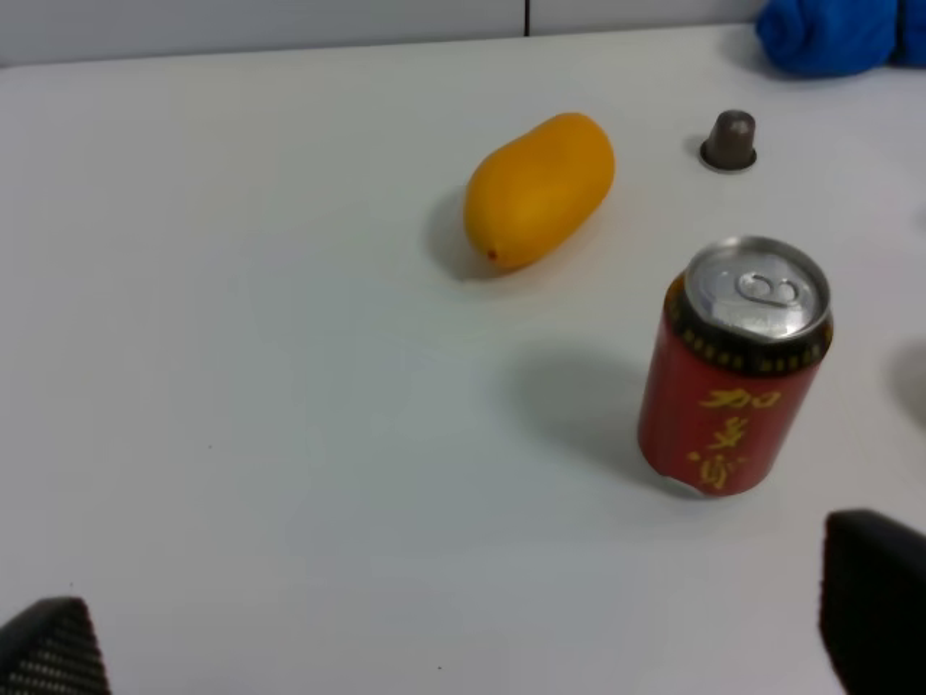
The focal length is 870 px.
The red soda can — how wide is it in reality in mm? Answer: 64 mm
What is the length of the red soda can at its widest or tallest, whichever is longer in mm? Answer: 117 mm
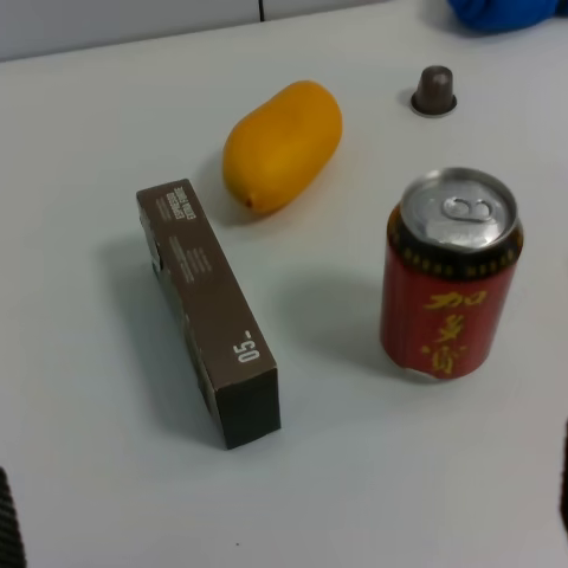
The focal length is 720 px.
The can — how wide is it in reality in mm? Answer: 64 mm
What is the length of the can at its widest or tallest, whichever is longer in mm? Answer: 119 mm
